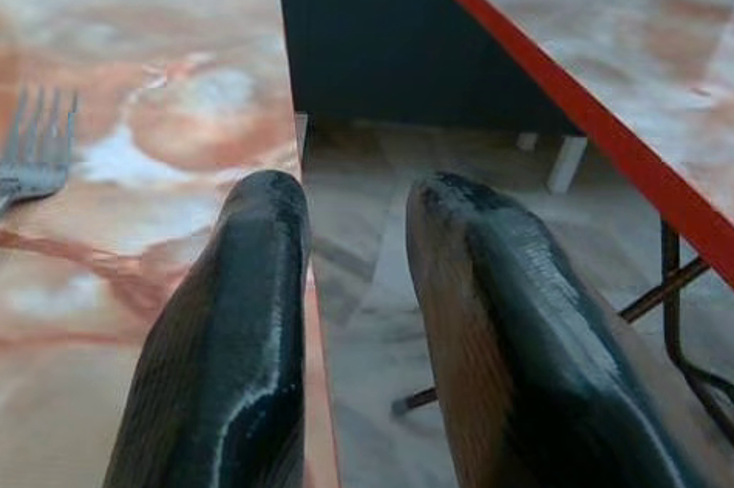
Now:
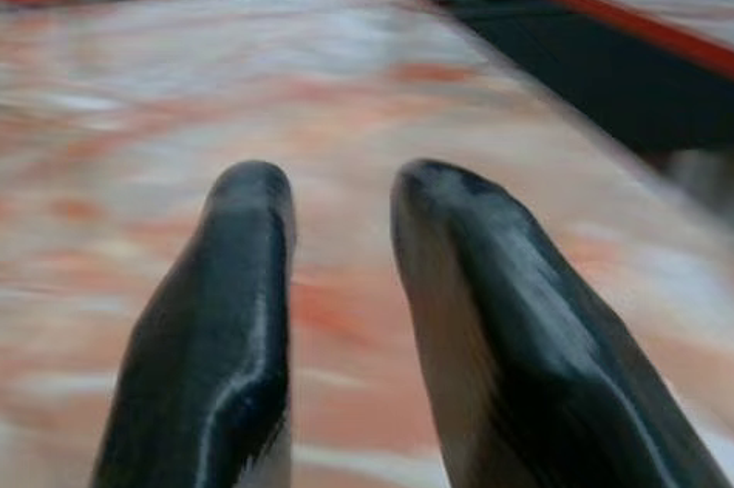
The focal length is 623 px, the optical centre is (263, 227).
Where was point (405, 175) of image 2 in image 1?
on the gripper
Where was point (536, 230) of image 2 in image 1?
on the gripper
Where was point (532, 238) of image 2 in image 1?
on the gripper
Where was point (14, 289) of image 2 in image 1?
out of view
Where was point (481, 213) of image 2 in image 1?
on the gripper
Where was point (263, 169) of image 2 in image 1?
on the gripper
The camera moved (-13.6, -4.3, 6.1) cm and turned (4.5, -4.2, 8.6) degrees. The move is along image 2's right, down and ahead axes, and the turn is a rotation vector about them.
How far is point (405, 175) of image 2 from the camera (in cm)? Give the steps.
Match in image 1: it moves with the camera, so can't triangulate
Depth by eye ≈ 9.5 cm
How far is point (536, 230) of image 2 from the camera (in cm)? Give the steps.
Match in image 1: it moves with the camera, so can't triangulate
Depth by eye ≈ 7.3 cm
